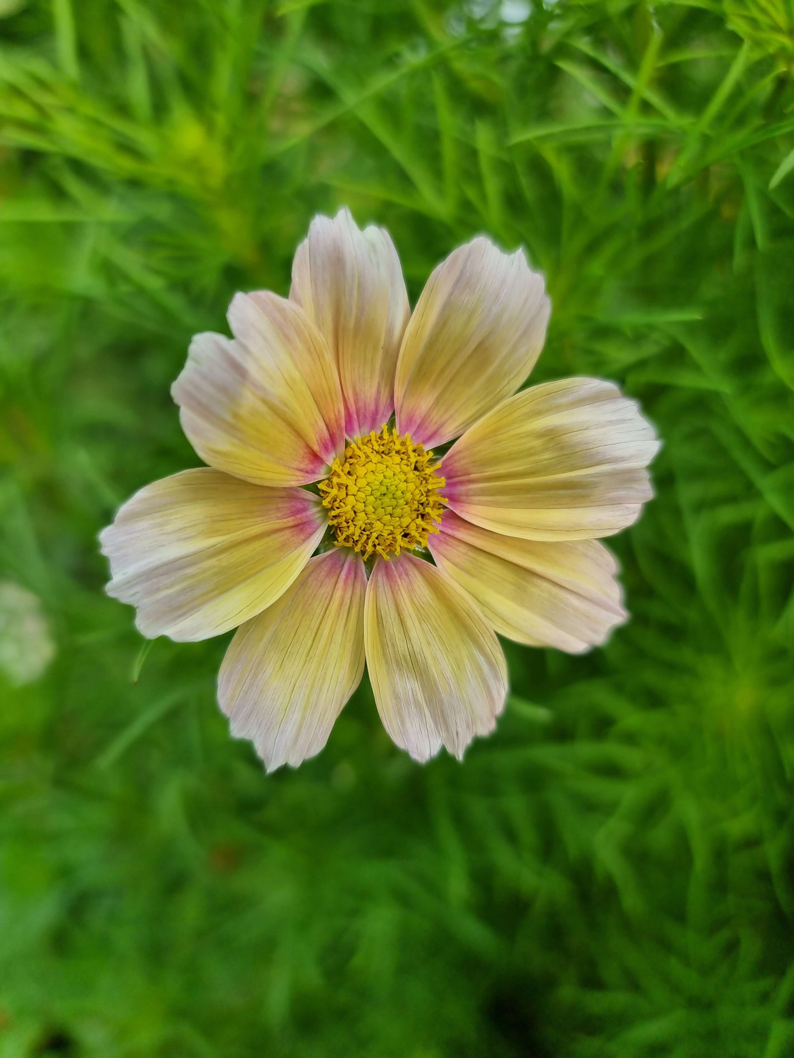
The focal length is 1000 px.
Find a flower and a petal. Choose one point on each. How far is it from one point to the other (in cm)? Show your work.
Flower: at (384, 497), depth ≈ 12.3 cm
Petal: at (355, 311), depth ≈ 11.4 cm
Offset across the image ≈ 2.1 cm
Depth offset = 12.3 - 11.4 = 0.9 cm
Straight-line distance = √(offset across the image² + depth offset²) = √(2.1² + 0.9²) = 2.3 cm
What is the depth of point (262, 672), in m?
0.116
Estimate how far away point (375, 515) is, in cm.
12.2
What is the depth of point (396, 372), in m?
0.121
